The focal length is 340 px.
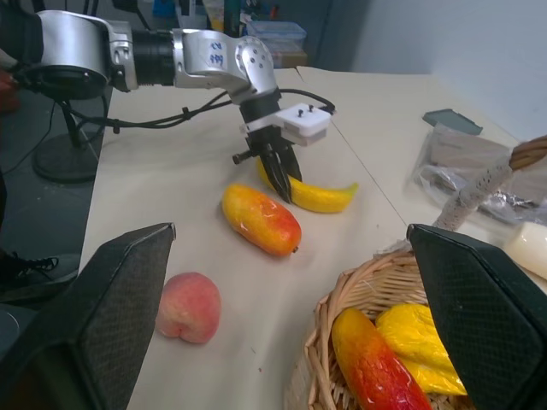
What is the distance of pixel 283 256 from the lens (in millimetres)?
370

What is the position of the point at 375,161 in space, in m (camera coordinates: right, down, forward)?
(0.169, -0.066, 0.540)

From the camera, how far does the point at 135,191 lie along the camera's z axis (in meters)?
0.409

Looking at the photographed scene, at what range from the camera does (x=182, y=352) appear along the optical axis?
0.919ft

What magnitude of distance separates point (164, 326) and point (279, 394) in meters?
0.106

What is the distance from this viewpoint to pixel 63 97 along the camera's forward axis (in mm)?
312

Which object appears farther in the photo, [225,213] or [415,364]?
[225,213]

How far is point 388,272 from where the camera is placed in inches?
10.50

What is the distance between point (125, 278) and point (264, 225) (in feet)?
0.925

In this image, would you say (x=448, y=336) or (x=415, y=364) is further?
(x=415, y=364)

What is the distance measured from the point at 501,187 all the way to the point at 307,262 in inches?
8.11

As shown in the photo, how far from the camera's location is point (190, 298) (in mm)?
264

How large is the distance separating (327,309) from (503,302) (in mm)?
169

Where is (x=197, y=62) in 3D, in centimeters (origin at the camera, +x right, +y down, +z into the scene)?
(-7.0, -13.8, 33.3)

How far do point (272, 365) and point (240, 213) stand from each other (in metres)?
0.149

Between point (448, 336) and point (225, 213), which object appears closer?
point (448, 336)

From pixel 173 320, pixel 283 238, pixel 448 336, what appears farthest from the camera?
pixel 283 238

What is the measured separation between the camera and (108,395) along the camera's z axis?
0.061 m

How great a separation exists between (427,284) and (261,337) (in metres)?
0.236

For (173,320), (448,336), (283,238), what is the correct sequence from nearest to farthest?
(448,336), (173,320), (283,238)

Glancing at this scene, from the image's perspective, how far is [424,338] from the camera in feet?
0.868

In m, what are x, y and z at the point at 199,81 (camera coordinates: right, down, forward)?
(-0.071, -0.124, 0.347)

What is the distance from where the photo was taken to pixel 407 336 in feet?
0.880
